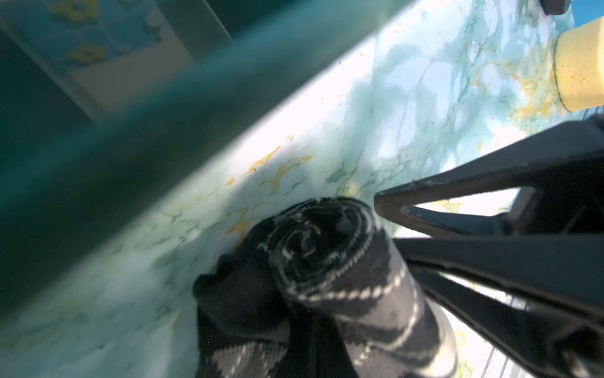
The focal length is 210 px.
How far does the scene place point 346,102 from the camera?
12.1 cm

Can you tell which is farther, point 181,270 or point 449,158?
point 449,158

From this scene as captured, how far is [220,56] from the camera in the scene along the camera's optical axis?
0.298 feet

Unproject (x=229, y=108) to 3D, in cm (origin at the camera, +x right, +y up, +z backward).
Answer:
(-3.7, 2.7, -9.3)

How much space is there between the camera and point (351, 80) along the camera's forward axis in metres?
0.123

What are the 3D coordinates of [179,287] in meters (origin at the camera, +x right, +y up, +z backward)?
(-0.053, -0.041, -0.083)

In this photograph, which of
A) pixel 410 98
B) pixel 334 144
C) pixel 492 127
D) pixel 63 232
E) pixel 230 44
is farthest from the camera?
pixel 492 127

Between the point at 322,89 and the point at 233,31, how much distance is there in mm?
48

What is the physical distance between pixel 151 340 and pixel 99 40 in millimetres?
103

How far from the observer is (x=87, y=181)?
0.072 meters

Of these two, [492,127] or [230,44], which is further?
[492,127]

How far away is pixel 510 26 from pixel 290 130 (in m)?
0.270

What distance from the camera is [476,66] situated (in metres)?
0.185

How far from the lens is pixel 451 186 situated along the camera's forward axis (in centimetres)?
8.5

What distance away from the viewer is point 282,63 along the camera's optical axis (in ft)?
0.341

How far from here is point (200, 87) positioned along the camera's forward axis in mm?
88

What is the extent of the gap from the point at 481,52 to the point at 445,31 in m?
0.054

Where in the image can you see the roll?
[329, 261]
